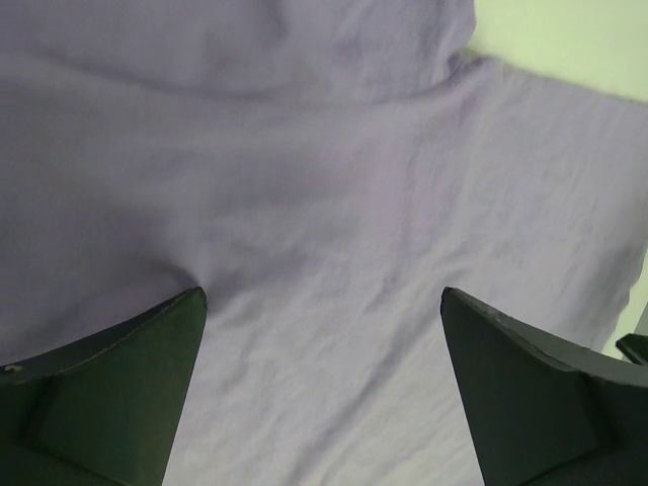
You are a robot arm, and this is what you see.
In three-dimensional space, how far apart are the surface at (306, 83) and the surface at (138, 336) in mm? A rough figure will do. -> 102
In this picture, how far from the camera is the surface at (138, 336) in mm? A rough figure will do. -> 96
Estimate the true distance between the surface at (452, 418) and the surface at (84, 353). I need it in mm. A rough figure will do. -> 286
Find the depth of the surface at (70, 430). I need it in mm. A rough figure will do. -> 70
